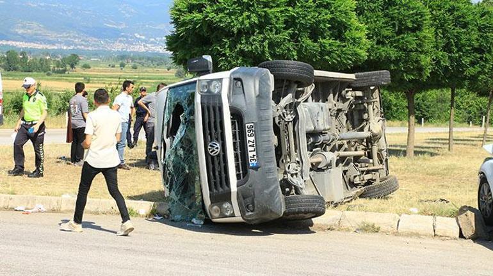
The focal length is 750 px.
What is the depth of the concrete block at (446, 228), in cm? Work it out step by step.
Edge pixels: (434, 227), (459, 227)
Physical size ≈ 33.1 cm
Apparent size = 459 − 434 = 25 px
Distance = focal length × physical size ÷ apparent size = 750 × 33.1 ÷ 25 = 993.0 cm
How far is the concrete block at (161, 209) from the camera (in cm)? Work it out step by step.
Edge pixels: (154, 208), (168, 208)
Physical size ≈ 20.6 cm
Apparent size = 168 − 154 = 14 px
Distance = focal length × physical size ÷ apparent size = 750 × 20.6 ÷ 14 = 1103.6 cm
